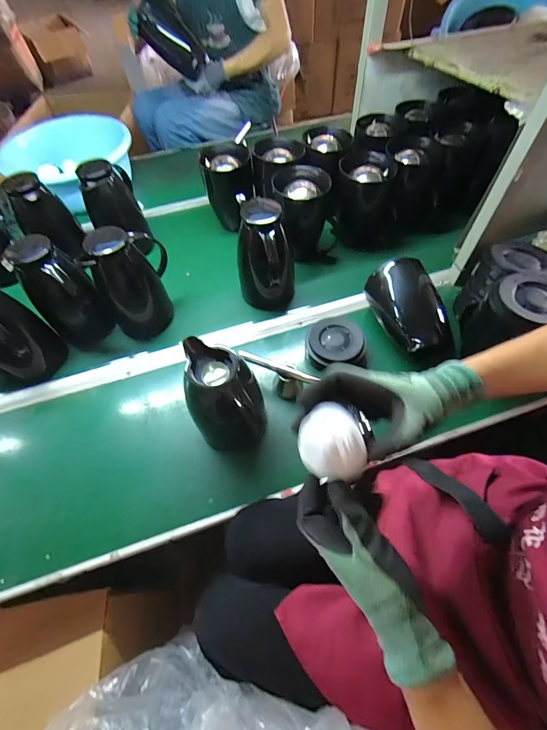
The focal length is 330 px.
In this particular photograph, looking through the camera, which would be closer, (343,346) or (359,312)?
(343,346)

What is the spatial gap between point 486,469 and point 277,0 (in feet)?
4.750

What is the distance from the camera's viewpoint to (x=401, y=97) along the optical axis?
103.1cm

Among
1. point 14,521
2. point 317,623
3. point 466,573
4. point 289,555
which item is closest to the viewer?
point 466,573

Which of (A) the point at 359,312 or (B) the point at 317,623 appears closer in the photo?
(B) the point at 317,623

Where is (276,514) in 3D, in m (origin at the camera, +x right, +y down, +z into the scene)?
(0.006, 0.239, 0.525)

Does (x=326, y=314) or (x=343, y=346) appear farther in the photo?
(x=326, y=314)

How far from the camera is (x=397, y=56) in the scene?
0.860 metres

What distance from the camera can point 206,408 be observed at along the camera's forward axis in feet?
1.736

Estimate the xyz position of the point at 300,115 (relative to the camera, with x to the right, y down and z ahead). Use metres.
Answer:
(0.171, -1.562, 2.117)

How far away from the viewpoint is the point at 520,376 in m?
0.343

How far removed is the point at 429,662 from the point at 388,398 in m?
0.208

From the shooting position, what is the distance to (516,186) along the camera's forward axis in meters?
0.616

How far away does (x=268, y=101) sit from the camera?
1.317 metres

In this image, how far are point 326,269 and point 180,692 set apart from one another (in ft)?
2.895

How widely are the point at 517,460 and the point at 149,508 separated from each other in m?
0.579

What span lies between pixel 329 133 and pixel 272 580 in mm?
997

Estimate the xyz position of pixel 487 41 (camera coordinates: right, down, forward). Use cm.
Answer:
(55.8, -84.0, 87.4)

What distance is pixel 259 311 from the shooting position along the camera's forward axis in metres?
0.793

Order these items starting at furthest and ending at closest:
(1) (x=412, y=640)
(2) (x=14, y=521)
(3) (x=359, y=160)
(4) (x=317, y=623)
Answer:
(3) (x=359, y=160) > (2) (x=14, y=521) > (4) (x=317, y=623) > (1) (x=412, y=640)

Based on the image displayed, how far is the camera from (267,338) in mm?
756

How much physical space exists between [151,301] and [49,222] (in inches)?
13.64

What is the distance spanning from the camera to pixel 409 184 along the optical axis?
80.4cm
